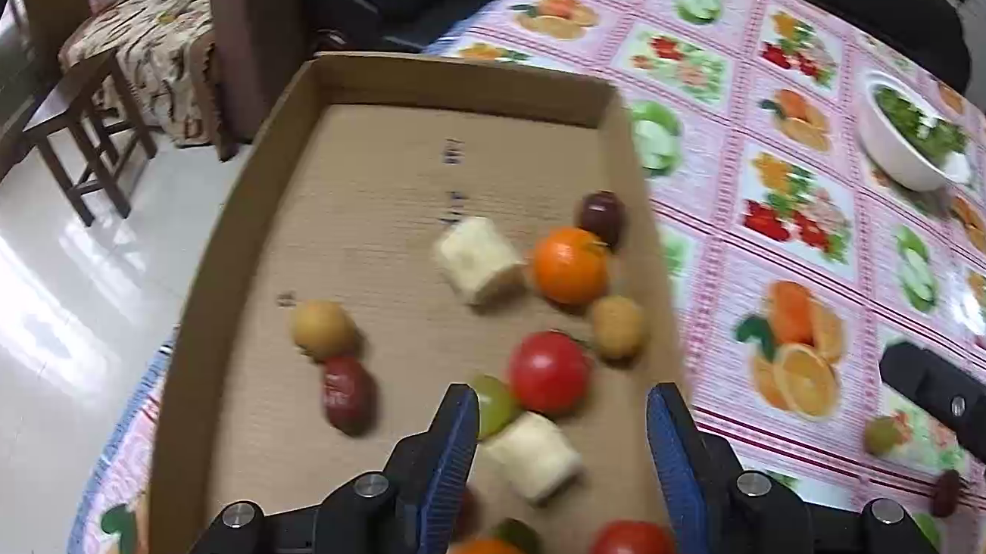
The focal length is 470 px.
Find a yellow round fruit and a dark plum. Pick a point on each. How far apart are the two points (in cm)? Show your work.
Yellow round fruit: pixel (324, 329), depth ≈ 17.3 cm
Dark plum: pixel (602, 218), depth ≈ 23.9 cm
Difference across the image ≈ 12.9 cm
Depth difference = 23.9 - 17.3 = 6.6 cm
Distance = √(difference across the image² + depth difference²) = √(12.9² + 6.6²) = 14.5 cm
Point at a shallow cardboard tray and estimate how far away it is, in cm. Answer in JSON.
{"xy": [229, 263], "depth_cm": 18.2}
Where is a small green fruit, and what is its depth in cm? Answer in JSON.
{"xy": [881, 435], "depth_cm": 20.7}
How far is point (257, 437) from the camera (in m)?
0.161
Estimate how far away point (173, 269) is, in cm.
99.2
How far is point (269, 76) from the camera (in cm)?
104.7
